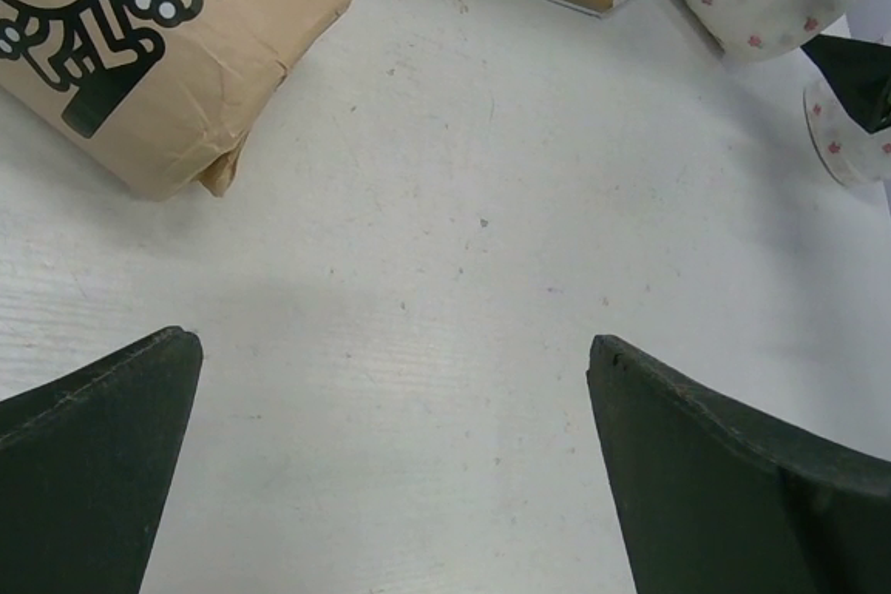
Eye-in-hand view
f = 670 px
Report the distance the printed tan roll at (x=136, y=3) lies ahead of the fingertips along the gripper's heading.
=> 69 mm
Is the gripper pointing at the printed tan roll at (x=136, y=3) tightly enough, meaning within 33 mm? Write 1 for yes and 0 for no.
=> 0
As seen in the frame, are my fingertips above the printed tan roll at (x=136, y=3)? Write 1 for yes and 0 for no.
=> 0
